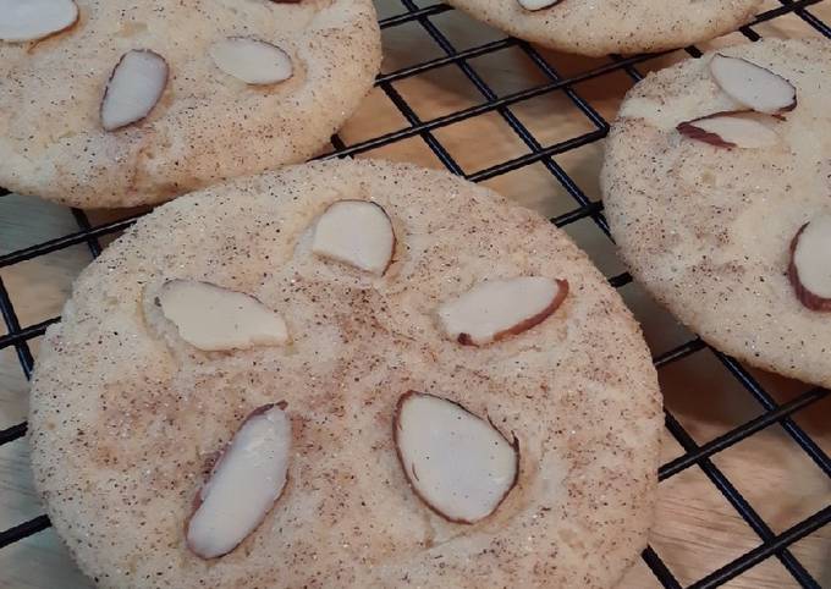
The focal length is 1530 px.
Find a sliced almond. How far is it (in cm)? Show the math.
Pixel: (242, 484)
Edge pixels: (202, 557), (284, 403)
Apparent size = sqrt((284 - 202)**2 + (557 - 403)**2) = 174 px
Physical size ~ 1.9 cm
Depth = focal length * physical size / apparent size = 1530 * 1.9 / 174 = 16.7 cm
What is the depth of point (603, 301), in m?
0.191
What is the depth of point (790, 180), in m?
0.207
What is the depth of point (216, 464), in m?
0.168
